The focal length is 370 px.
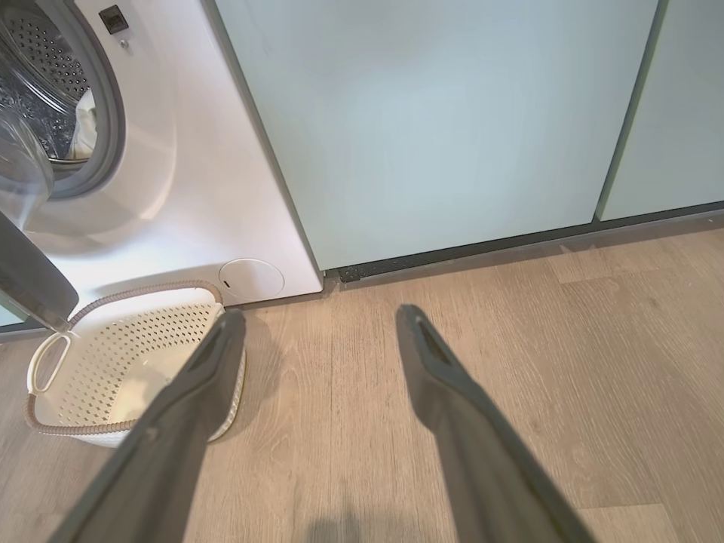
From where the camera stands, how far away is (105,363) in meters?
0.587

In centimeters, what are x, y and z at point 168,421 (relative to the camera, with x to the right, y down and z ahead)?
(-3.9, 3.0, 6.9)

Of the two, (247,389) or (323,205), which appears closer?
(323,205)

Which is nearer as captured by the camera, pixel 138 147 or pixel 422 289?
pixel 138 147

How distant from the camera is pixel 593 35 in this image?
0.374m

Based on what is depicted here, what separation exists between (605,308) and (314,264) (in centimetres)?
43.2

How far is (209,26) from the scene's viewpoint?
1.085 feet

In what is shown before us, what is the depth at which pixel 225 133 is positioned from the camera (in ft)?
1.344

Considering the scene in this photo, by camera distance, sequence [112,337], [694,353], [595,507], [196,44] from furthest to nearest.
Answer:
[112,337] > [694,353] > [595,507] > [196,44]

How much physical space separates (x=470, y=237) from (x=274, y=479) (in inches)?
17.22

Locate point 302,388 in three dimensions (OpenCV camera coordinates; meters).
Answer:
(-0.092, 0.179, 0.560)

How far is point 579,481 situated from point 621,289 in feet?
0.938

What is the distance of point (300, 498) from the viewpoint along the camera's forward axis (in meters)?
0.459

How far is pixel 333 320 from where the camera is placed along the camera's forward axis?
63.3cm

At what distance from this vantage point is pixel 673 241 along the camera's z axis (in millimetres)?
605

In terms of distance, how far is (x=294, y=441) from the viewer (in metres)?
0.508
